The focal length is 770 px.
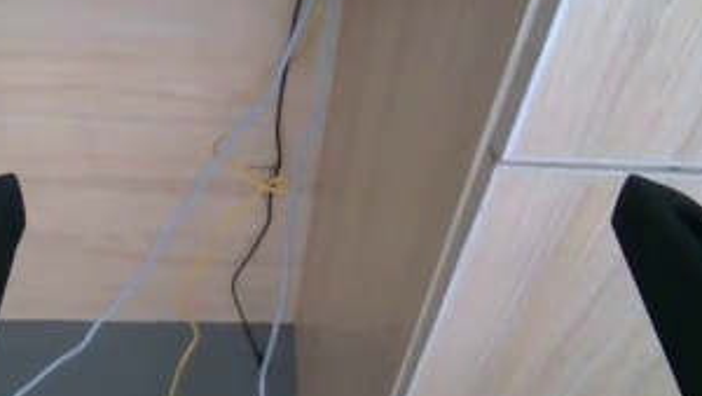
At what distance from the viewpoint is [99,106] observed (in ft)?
2.728

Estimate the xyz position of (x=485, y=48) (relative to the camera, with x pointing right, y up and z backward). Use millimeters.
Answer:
(61, 70, -375)

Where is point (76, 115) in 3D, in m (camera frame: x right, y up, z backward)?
(-0.309, 0.091, -0.839)

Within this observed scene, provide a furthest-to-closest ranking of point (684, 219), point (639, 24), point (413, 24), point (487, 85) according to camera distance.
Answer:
point (413, 24), point (487, 85), point (639, 24), point (684, 219)

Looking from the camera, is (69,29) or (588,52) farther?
(69,29)

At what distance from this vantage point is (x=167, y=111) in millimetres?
846

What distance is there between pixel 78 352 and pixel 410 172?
2.369 feet

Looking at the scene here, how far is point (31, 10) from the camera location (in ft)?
2.441

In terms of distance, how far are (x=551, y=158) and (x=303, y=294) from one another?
0.691 m

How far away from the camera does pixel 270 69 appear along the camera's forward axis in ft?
2.695

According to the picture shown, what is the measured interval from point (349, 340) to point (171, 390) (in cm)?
43.4

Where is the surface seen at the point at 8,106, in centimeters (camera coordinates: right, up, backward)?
(-38.0, 10.0, -81.9)

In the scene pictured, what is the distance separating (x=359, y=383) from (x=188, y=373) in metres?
0.477

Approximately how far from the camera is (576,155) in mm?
365

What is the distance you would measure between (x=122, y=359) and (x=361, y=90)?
1.945 ft

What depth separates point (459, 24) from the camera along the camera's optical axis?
41.7 centimetres

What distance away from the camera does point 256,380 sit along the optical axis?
1.054 meters

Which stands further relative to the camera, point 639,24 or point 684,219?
point 639,24

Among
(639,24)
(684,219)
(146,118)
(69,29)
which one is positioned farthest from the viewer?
(146,118)

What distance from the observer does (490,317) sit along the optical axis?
1.470 ft

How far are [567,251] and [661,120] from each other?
0.287 ft

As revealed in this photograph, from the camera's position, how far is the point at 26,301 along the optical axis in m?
1.051

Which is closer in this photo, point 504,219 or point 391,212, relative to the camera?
point 504,219
